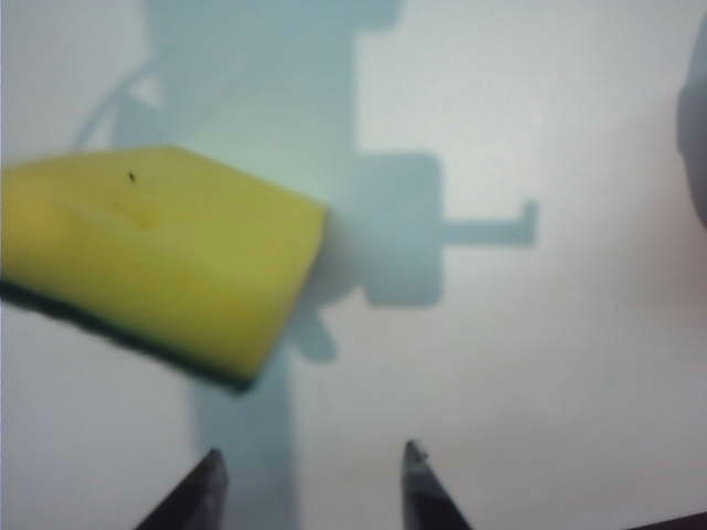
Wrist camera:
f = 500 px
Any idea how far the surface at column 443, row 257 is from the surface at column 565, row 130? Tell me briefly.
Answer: approx 6.8 centimeters
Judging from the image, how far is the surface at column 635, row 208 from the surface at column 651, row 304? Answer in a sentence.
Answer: They're about 4.3 centimeters apart.
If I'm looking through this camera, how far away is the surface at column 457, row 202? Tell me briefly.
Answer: 20.6 centimeters or so.
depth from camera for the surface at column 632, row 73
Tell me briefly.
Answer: 18.1 centimeters or so.
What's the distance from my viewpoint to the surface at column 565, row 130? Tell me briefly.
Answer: 19.1 centimeters.
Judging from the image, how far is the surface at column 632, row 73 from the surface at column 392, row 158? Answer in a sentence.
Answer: It's about 9.1 centimeters.
